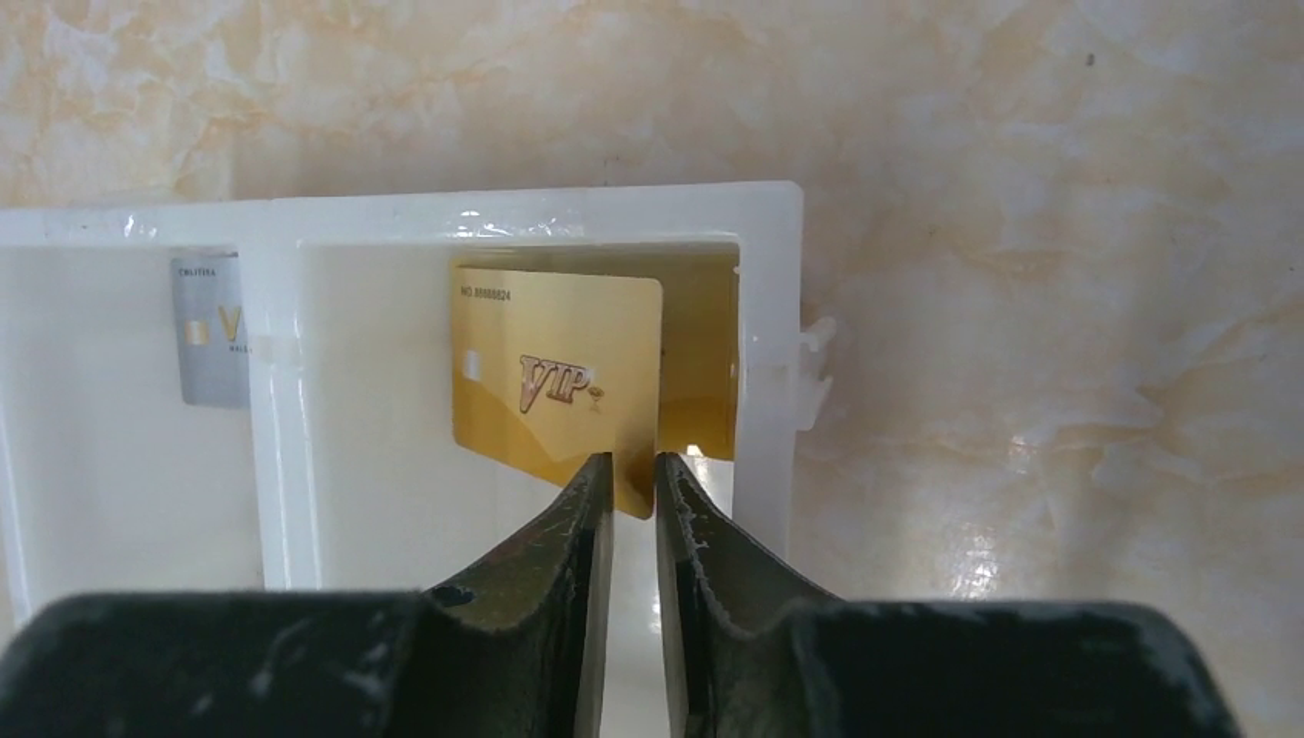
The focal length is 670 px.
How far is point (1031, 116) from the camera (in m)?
0.166
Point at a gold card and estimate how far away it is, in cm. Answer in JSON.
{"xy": [554, 331], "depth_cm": 16.4}
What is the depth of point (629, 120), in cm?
20.1
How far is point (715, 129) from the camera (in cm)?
19.3
